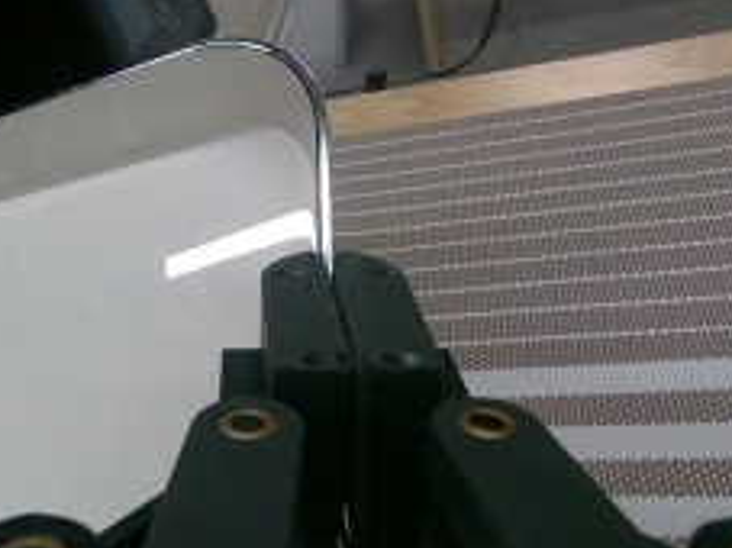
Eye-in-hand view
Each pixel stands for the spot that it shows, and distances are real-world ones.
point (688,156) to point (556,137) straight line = 5.3 cm
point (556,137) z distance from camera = 32.2 cm
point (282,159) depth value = 16.5 cm
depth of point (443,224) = 29.8 cm
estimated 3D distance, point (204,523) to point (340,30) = 172.4 cm
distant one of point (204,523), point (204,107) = point (204,107)
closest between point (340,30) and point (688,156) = point (688,156)
